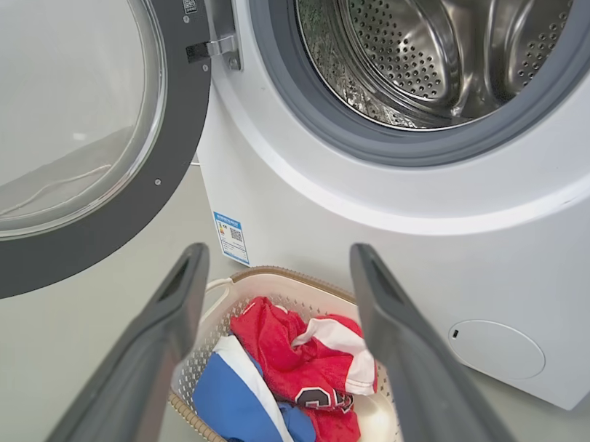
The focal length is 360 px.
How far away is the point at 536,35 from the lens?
0.600m

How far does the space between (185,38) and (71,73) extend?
131 mm

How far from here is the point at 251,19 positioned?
43.0 cm

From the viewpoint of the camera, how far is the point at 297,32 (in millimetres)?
456

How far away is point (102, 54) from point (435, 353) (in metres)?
0.412

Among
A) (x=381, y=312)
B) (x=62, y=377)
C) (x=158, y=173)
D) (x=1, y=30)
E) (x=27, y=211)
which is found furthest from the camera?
(x=62, y=377)

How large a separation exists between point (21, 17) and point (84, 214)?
0.631 ft

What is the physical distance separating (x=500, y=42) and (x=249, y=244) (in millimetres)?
560

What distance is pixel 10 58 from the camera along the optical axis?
0.982 feet

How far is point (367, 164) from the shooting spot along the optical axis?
1.479 ft

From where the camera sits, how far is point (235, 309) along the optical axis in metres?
0.528

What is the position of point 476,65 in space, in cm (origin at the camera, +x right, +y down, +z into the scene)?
(32.9, -28.5, 67.2)

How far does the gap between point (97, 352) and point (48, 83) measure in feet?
1.551

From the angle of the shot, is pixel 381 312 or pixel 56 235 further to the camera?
pixel 56 235

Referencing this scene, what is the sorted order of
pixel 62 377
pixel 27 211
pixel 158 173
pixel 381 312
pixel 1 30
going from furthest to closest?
pixel 62 377, pixel 158 173, pixel 27 211, pixel 1 30, pixel 381 312

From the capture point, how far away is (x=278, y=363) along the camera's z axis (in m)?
0.470

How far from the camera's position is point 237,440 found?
37.2 centimetres

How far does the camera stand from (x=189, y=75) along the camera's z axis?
42.6 cm

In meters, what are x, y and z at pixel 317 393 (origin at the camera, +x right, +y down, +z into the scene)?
(0.029, 0.221, 0.452)

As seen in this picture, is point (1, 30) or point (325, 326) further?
point (325, 326)

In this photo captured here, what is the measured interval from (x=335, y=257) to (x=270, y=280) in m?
0.106

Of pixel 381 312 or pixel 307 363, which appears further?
pixel 307 363

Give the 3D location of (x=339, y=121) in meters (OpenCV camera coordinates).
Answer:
(0.055, -0.127, 0.457)
